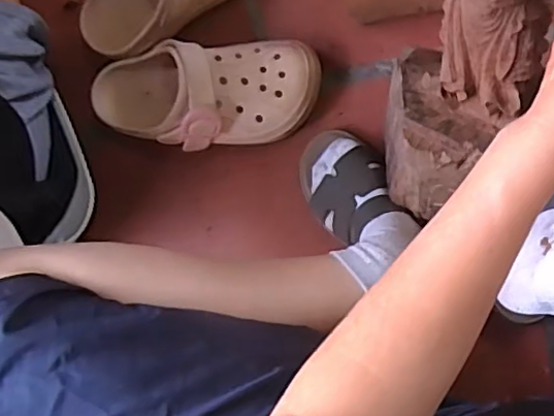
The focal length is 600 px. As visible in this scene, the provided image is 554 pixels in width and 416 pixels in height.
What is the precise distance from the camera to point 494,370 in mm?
610

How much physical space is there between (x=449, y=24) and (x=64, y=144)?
48.6cm

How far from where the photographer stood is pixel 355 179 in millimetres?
618

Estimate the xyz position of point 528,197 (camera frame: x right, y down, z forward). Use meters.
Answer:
(0.135, -0.006, 0.304)

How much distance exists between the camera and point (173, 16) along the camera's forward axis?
0.69 m

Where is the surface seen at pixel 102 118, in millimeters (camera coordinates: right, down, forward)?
(-183, -98, 736)

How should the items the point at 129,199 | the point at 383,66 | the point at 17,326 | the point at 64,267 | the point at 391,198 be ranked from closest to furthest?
the point at 17,326
the point at 64,267
the point at 391,198
the point at 383,66
the point at 129,199

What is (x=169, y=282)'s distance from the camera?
1.614ft

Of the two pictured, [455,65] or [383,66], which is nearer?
[455,65]

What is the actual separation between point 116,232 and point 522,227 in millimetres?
519

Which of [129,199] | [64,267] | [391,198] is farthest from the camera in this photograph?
[129,199]

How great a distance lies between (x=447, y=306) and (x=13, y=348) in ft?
0.93

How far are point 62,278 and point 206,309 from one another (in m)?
0.10

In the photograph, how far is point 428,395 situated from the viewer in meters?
0.31

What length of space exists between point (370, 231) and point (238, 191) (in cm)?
21.4

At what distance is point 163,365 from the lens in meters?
0.44

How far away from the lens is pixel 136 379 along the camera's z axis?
432mm

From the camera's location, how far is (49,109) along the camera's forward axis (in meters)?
0.76

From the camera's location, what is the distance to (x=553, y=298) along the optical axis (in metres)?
0.49

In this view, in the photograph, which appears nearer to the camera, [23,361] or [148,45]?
[23,361]

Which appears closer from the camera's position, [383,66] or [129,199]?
[383,66]

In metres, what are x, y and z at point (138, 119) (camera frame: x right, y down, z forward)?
(-0.146, -0.099, 0.738)

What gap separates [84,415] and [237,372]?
9.9 centimetres
